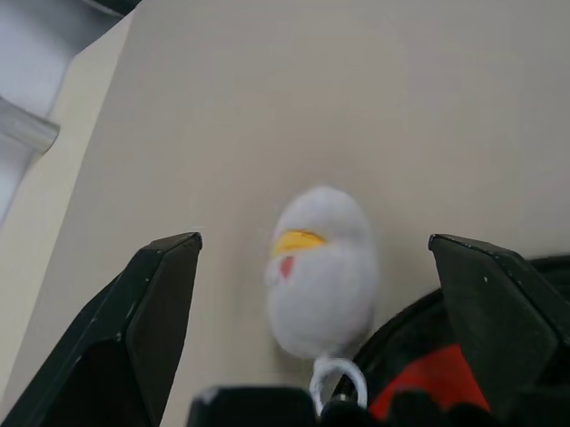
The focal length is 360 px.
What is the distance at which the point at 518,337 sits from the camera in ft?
0.22

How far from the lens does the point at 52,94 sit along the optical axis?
26.06 inches

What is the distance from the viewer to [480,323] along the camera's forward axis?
0.255 ft

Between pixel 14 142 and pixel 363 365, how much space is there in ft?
2.20

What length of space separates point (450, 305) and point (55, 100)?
776 millimetres

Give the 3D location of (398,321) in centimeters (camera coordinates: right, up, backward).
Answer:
(4.2, -4.0, -13.2)

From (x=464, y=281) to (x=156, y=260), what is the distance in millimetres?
71

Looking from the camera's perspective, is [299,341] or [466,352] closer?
[466,352]

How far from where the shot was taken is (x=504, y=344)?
0.229ft

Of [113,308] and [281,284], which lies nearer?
[113,308]

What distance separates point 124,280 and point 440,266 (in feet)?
0.27

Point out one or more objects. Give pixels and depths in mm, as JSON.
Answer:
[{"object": "small white plush charm", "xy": [323, 276], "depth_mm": 137}]

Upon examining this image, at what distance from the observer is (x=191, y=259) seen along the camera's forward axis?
95mm

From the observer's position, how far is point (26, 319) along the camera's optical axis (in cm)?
37.5

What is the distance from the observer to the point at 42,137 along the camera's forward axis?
22.57 inches

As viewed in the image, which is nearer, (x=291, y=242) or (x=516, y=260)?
(x=516, y=260)

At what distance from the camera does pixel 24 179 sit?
0.57m

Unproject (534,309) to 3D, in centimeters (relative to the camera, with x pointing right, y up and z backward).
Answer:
(4.4, -1.7, -6.3)
